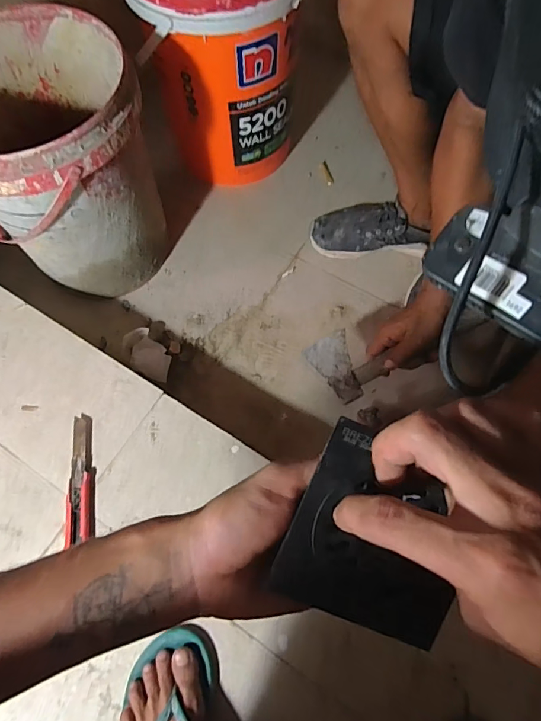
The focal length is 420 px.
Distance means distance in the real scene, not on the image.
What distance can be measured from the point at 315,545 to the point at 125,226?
644mm

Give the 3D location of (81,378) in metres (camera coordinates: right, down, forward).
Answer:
(-0.299, 0.028, 0.657)

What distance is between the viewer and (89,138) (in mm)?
549

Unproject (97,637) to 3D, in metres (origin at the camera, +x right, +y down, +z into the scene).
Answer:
(-0.090, 0.143, 0.216)

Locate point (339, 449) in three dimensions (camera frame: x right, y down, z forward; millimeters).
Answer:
(35, 46, 222)

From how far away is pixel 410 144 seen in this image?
0.664 metres

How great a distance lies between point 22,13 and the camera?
0.637 metres

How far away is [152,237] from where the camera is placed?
31.67 inches

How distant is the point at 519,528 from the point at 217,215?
2.912ft

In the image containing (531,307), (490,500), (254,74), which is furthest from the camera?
(254,74)

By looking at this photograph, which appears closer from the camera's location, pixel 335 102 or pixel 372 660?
pixel 372 660

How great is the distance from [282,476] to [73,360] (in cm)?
55.1

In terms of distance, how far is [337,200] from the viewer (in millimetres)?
961

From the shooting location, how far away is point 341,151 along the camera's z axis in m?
1.003

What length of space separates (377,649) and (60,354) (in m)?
0.613

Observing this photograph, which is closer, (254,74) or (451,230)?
(451,230)

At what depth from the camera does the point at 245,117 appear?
808mm

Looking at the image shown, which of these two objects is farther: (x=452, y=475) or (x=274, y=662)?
(x=274, y=662)

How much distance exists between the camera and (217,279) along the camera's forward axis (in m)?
0.876

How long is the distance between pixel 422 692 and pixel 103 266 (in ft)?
2.576

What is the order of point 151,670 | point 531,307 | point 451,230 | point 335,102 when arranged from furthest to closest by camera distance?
point 335,102 → point 151,670 → point 451,230 → point 531,307

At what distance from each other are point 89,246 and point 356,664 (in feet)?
2.364

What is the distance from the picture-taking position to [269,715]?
0.505 m
